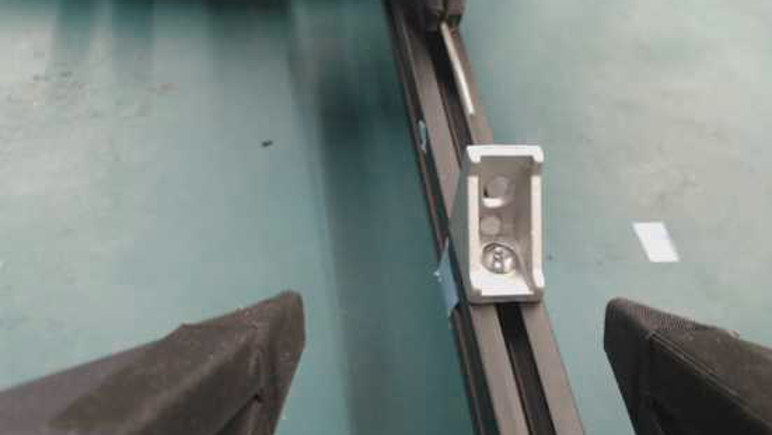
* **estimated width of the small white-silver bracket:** 23 millimeters
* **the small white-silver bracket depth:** 227 millimeters
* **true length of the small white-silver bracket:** 37 millimeters
